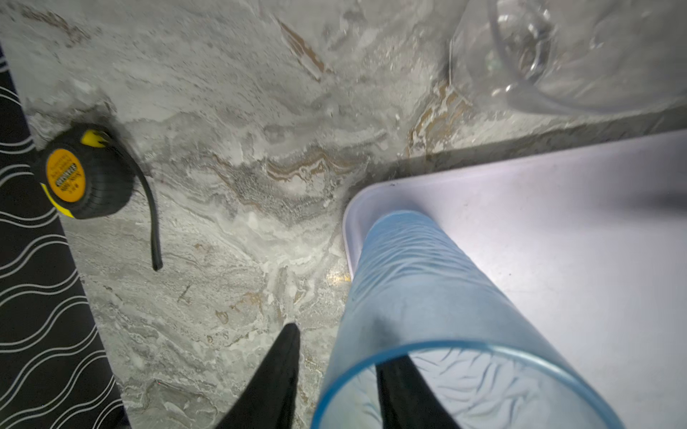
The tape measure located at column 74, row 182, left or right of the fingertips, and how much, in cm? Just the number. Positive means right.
-21.7
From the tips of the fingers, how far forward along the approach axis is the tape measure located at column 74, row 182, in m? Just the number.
0.121
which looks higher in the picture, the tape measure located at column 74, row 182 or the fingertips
the tape measure located at column 74, row 182
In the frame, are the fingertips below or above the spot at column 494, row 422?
above
